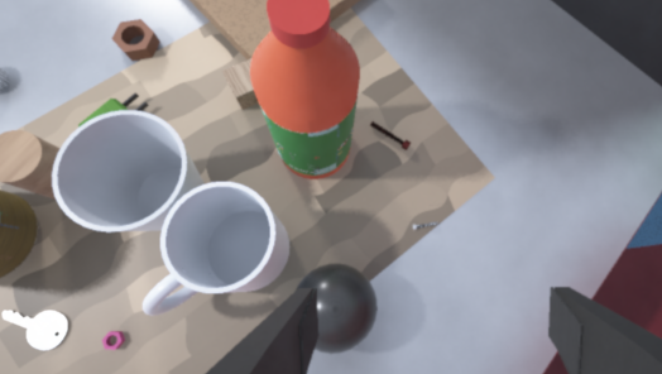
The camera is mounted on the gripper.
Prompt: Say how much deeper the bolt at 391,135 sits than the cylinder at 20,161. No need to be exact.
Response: 88 mm

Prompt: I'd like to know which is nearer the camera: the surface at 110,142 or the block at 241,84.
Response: the surface at 110,142

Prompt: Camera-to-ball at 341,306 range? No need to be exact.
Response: 316 mm

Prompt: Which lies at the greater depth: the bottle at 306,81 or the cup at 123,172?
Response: the cup

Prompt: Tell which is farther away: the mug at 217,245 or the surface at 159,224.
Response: the mug at 217,245

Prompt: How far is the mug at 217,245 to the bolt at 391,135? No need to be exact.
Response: 182 mm

